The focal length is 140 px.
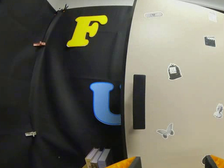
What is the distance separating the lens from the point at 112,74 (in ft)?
2.983

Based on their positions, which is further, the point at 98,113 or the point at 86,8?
the point at 86,8

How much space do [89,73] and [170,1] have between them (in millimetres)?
677

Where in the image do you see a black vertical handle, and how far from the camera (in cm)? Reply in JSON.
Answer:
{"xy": [139, 101], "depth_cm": 39.2}

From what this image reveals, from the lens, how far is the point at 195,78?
0.365 m

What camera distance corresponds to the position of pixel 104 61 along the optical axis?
3.084ft

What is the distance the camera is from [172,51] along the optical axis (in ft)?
1.298

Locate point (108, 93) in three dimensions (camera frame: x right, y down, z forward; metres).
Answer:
(-0.020, 0.062, 0.879)

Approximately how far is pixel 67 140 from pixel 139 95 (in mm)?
783

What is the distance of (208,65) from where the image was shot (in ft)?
1.170

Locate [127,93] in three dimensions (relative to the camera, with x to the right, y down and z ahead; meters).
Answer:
(0.046, 0.030, 0.411)

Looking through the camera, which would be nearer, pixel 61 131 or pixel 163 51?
pixel 163 51

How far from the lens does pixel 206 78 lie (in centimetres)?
35.5

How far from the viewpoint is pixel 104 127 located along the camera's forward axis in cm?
85.7

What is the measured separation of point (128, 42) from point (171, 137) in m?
0.366

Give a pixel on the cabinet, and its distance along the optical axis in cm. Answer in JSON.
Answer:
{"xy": [179, 107], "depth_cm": 36.9}

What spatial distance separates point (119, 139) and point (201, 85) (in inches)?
25.84

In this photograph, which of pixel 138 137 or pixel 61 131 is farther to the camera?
pixel 61 131

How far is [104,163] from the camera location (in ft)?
1.625
